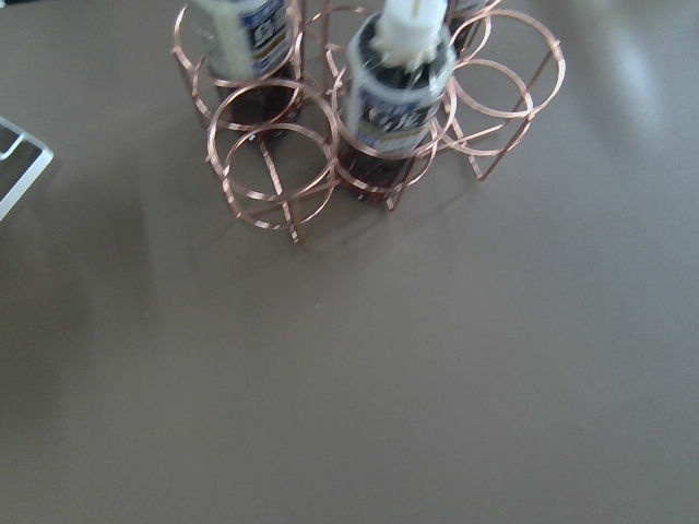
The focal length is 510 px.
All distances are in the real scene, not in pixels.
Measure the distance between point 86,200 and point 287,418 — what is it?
0.855 feet

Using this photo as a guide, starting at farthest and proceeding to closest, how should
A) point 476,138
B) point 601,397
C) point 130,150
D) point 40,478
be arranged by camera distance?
point 476,138, point 130,150, point 601,397, point 40,478

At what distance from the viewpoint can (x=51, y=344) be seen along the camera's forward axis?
415 millimetres

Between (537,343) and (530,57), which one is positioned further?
(530,57)

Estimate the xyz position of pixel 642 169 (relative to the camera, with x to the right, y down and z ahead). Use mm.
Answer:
(288, -94, 498)

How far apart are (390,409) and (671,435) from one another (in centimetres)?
24.1

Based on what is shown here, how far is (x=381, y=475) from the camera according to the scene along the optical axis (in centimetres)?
40.4

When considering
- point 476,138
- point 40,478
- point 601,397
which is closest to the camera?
point 40,478

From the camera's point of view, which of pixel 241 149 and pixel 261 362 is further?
pixel 241 149

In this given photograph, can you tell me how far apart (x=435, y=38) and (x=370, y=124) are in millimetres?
70

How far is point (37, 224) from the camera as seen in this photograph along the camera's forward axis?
44.1 centimetres

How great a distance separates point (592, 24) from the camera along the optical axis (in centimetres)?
54.3

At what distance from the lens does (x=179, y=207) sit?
0.45 meters

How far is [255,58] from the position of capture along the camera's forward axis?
35.6 centimetres

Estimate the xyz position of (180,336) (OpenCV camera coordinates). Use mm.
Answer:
(-141, 60, 423)

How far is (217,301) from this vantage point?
17.06 inches

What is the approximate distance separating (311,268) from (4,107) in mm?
324

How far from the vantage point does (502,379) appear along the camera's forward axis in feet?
1.42

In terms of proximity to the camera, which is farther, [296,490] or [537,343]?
[537,343]

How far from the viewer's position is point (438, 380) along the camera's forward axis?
1.406 ft

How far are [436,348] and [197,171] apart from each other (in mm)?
266

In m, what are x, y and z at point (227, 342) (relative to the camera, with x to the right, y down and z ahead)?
(-0.102, 0.065, 0.425)

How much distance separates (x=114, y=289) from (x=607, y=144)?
0.48 meters
